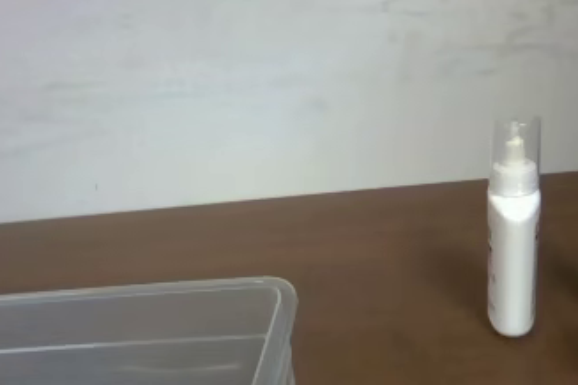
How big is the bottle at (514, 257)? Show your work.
Real size ~ 13.9 cm
Edge pixels: (514, 120), (514, 336)
Apparent size = 336 - 120 = 216 px
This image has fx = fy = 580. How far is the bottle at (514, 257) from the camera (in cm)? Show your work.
Depth = focal length * real size / apparent size = 580 * 13.9 / 216 = 37.3 cm
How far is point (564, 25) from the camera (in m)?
0.54
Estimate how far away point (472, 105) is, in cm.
57.6
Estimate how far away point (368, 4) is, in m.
0.53
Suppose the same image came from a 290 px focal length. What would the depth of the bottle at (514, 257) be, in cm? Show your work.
Depth = focal length * real size / apparent size = 290 * 13.9 / 216 = 18.7 cm
